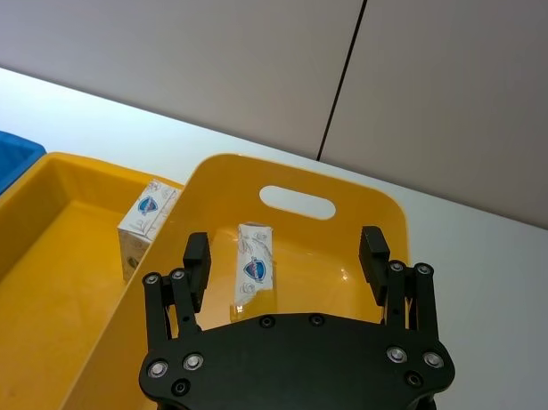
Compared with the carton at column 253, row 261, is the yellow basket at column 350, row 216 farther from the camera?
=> yes
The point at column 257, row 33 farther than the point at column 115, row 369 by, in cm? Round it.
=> approx. 21 cm
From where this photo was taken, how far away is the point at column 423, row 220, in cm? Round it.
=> approx. 47 cm
